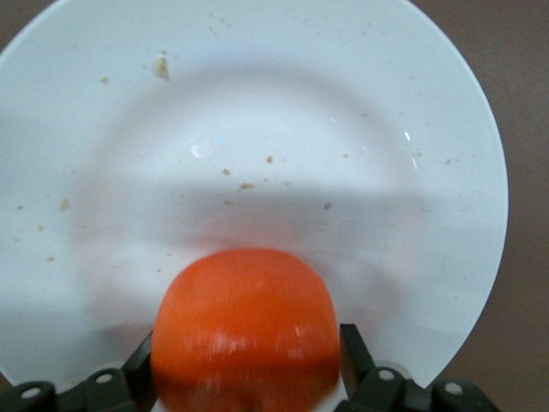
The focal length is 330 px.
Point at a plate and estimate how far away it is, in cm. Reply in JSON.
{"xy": [176, 132], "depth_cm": 14.1}
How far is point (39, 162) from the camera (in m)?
0.12
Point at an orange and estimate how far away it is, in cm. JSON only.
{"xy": [246, 339], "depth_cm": 11.6}
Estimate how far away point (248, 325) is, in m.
0.12
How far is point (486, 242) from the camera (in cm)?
15.5
